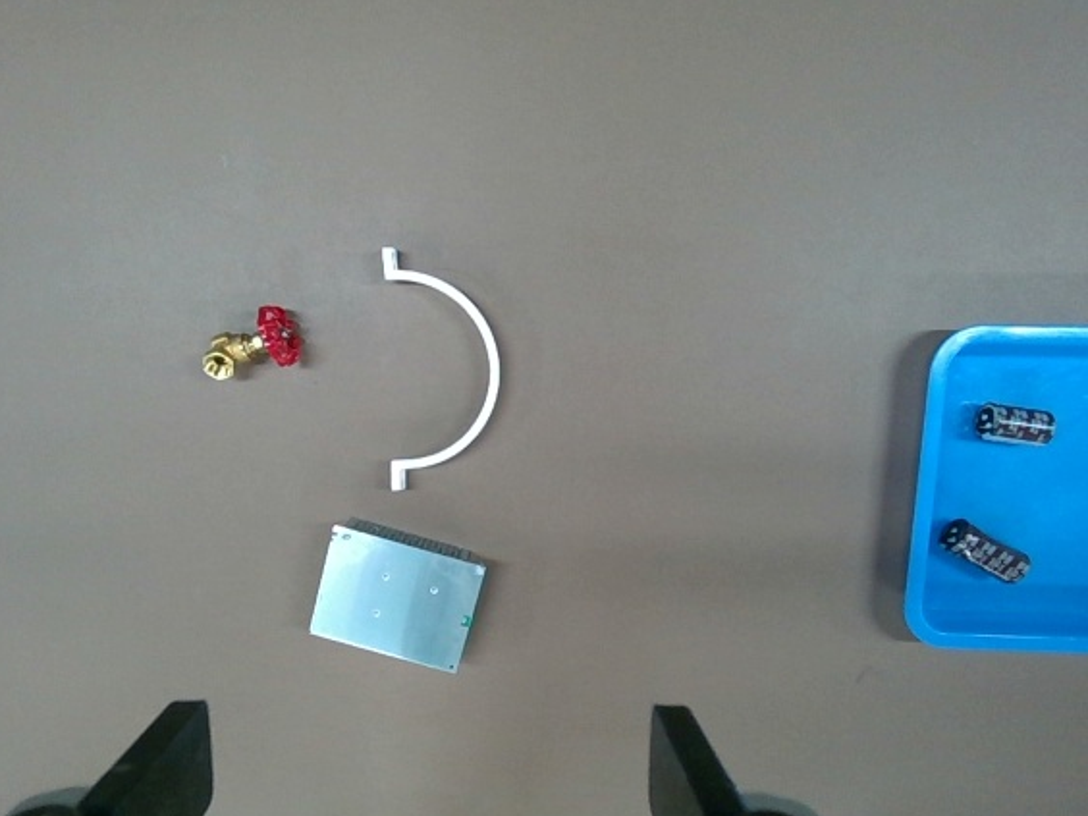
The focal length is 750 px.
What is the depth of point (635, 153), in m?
0.596
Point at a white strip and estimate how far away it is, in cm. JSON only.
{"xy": [400, 465], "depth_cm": 61.9}
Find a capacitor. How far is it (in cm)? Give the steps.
Location: (961, 541)
Edge pixels: (944, 528), (1025, 574)
Size in the image = √((1025 - 944)² + (574 - 528)²) = 93 px
Physical size ≈ 7.3 cm
Depth = focal length · physical size / size in the image = 750 · 7.3 / 93 = 58.9 cm
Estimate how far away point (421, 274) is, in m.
0.619
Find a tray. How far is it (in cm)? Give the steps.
Location: (1021, 492)
Edge pixels: (996, 326), (996, 649)
Size in the image = 649 - 326 = 323 px
Physical size ≈ 26.2 cm
Depth = focal length · physical size / size in the image = 750 · 26.2 / 323 = 60.8 cm
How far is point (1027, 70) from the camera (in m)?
0.573
